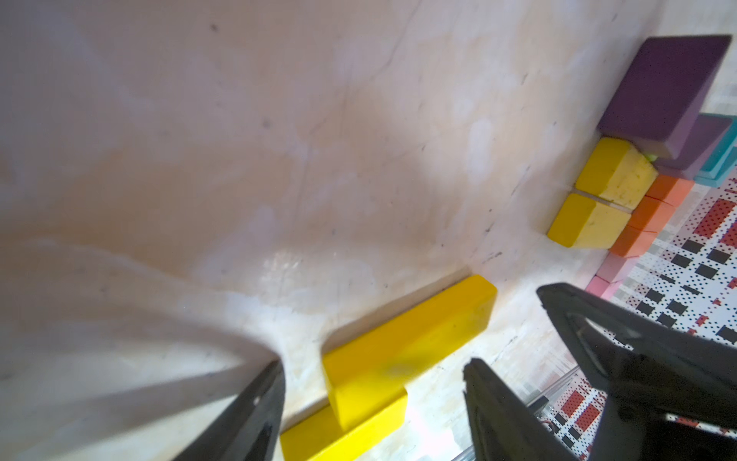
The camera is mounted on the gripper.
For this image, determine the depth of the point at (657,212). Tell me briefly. Somewhere near 181 millimeters.
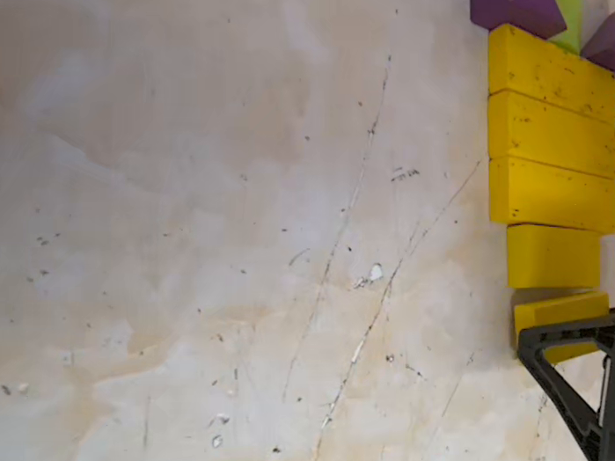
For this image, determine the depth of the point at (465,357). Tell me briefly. Somewhere near 271 millimeters.
